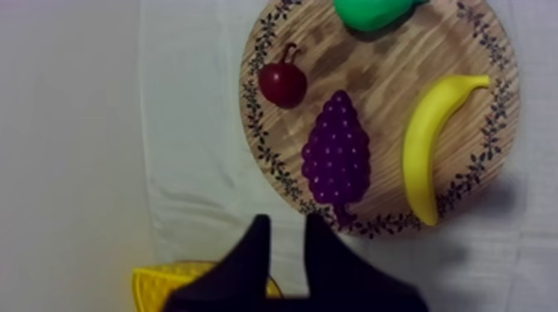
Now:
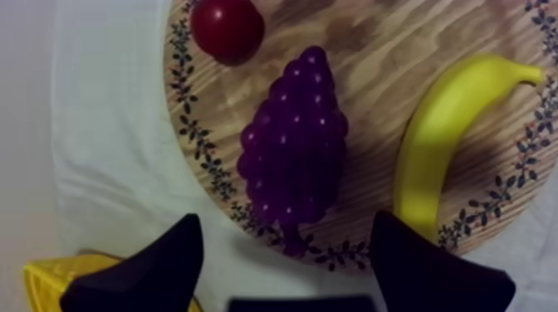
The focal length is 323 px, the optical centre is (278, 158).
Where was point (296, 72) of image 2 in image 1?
[330, 108]
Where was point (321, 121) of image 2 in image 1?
[349, 136]
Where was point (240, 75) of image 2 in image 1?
[295, 114]
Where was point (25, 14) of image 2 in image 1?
[114, 80]
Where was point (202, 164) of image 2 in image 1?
[276, 177]
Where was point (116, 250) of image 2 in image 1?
[209, 256]
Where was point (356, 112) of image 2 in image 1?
[372, 128]
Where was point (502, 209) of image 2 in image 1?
[480, 177]
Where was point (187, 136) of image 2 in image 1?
[264, 159]
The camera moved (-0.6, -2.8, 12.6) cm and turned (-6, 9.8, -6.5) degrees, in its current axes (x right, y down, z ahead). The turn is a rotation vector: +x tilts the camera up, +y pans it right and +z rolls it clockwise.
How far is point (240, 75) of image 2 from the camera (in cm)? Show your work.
In image 1: (295, 114)
Lens distortion: small
With the camera's turn undone = (295, 114) rotated by (6, -9.8, 6.5) degrees = (246, 78)
Parallax in x = 246 − 240 = 6 px, too small to triangulate
Estimated depth ≈ 24.9 cm
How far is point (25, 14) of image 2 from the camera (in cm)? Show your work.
In image 1: (114, 80)
Lens distortion: too large to triangulate
Estimated depth ≈ 29.1 cm
